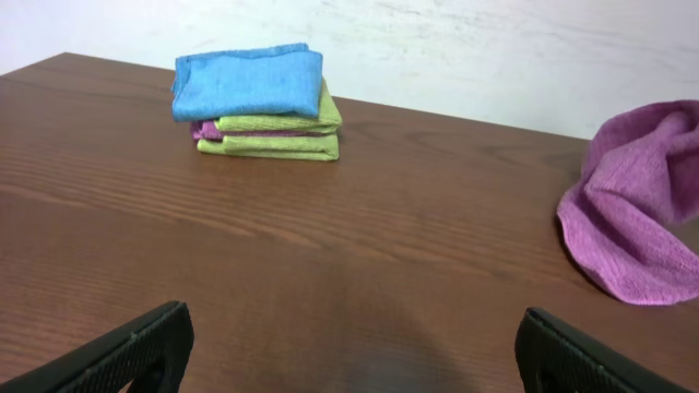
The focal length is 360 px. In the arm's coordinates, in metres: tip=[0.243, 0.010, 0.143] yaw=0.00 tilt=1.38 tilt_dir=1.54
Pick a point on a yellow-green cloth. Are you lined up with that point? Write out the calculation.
Yellow-green cloth: at (297, 147)
Going straight down, the gripper lands: below the picture
Error right in the picture ≈ -0.048 m
Error up in the picture ≈ 0.322 m
Picture right, in the arm's axes = (cos(yaw), sin(yaw)) = (cos(0.00), sin(0.00)) = (1.000, 0.000)
Picture up, in the arm's axes = (-sin(yaw), cos(yaw)) = (0.000, 1.000)
Move = error right * picture right + error up * picture up = -0.048 * (1.000, 0.000) + 0.322 * (0.000, 1.000) = (-0.048, 0.322) m
Goal = tip + move = (0.243, 0.010) + (-0.048, 0.322) = (0.195, 0.332) m
Length of the move = sqrt((-0.048)^2 + 0.322^2) = 0.326 m
Lined up (within 0.02 m)? 0.326 >= 0.02, so no
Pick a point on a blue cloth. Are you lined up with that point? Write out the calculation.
Blue cloth: at (258, 81)
Going straight down, the gripper lands: below the picture
Error right in the picture ≈ -0.100 m
Error up in the picture ≈ 0.350 m
Picture right, in the arm's axes = (cos(yaw), sin(yaw)) = (cos(0.00), sin(0.00)) = (1.000, 0.000)
Picture up, in the arm's axes = (-sin(yaw), cos(yaw)) = (0.000, 1.000)
Move = error right * picture right + error up * picture up = -0.100 * (1.000, 0.000) + 0.350 * (0.000, 1.000) = (-0.100, 0.350) m
Goal = tip + move = (0.243, 0.010) + (-0.100, 0.350) = (0.143, 0.360) m
Length of the move = sqrt((-0.100)^2 + 0.350^2) = 0.364 m
Lined up (within 0.02 m)? 0.364 >= 0.02, so no
